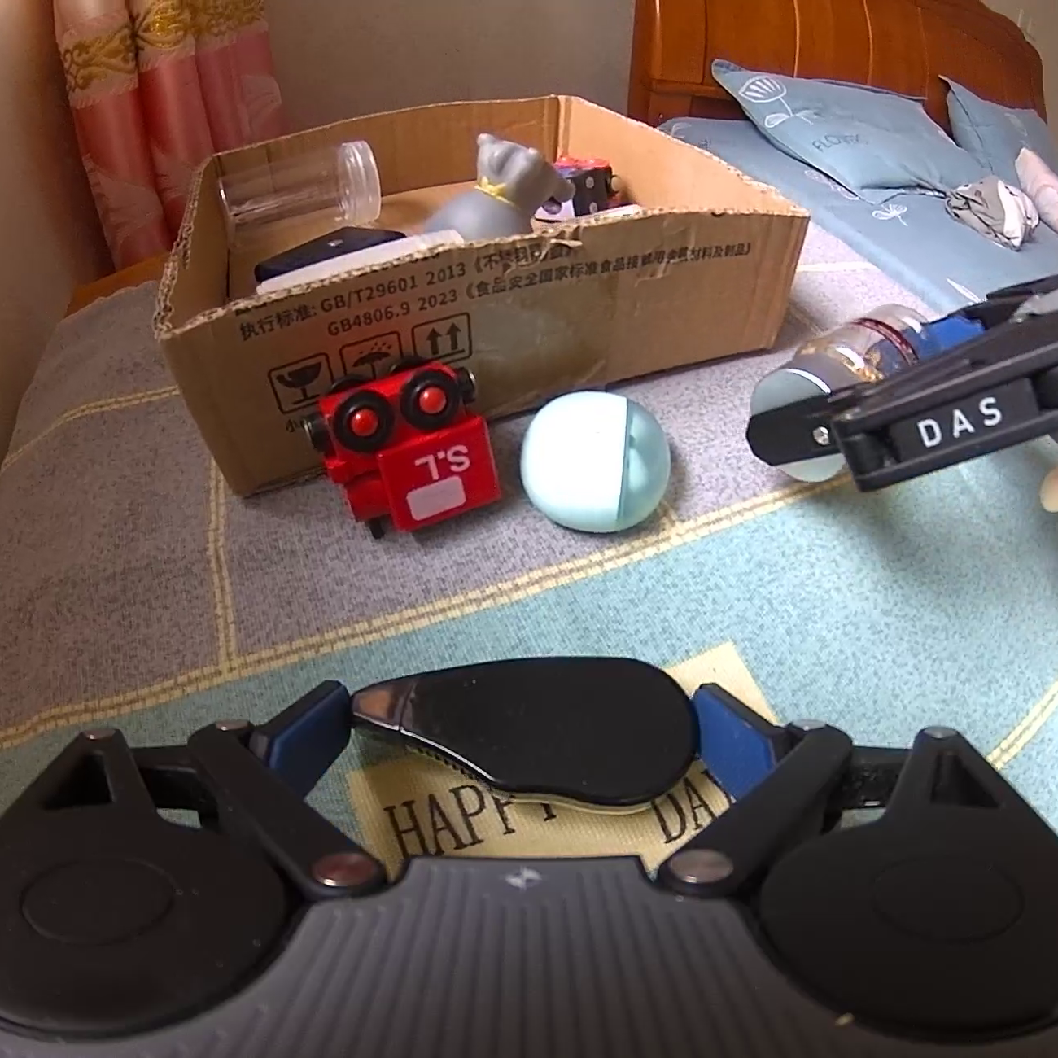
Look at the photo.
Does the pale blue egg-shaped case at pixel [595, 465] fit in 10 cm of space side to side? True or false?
True.

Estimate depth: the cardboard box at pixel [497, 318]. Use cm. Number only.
19.6

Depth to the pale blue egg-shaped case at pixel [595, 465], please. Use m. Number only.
0.194

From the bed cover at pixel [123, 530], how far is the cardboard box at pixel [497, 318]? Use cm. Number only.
16.3

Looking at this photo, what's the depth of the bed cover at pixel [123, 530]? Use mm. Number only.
200

